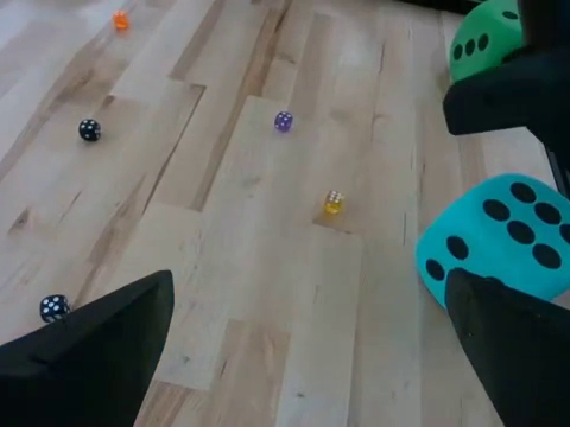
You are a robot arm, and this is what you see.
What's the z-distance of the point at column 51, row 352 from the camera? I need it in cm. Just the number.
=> 6
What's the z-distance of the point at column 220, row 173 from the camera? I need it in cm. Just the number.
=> 33
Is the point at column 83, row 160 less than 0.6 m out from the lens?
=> Yes
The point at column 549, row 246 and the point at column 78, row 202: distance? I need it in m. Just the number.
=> 0.33
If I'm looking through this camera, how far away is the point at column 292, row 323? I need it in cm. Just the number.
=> 26
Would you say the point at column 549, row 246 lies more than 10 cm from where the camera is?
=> Yes
